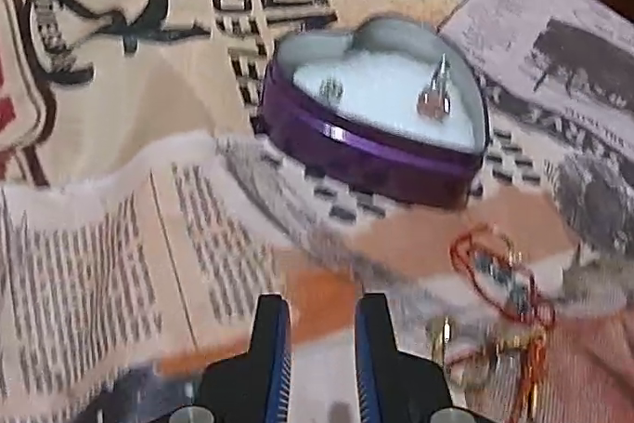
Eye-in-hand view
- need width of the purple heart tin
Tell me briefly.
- It's about 95 mm across.
